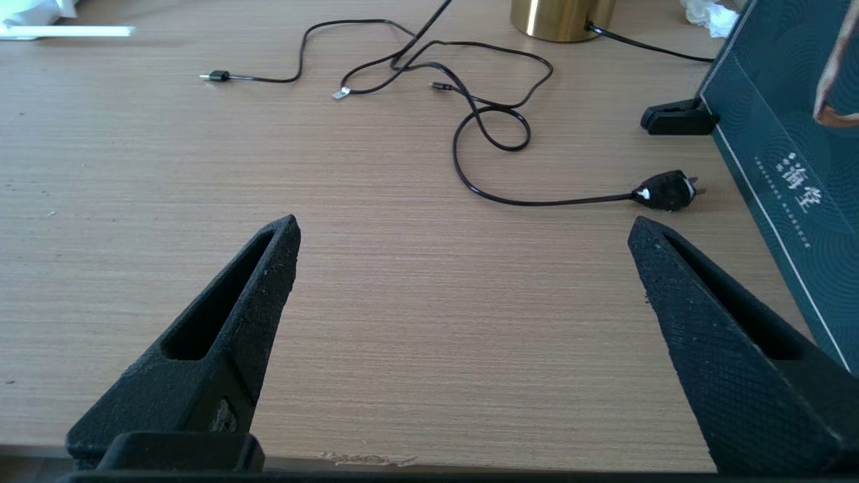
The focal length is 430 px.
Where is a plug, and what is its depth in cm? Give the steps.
Position in the image: (666, 193)
Opposite edges: (636, 201), (693, 185)
Size in pixels = √((693 − 636)² + (201 − 185)²) = 59 px
Physical size ≈ 4.7 cm
Depth = focal length × physical size / size in pixels = 430 × 4.7 / 59 = 34.3 cm
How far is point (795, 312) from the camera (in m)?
0.29
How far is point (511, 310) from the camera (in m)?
0.30
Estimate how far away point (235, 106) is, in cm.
43.2
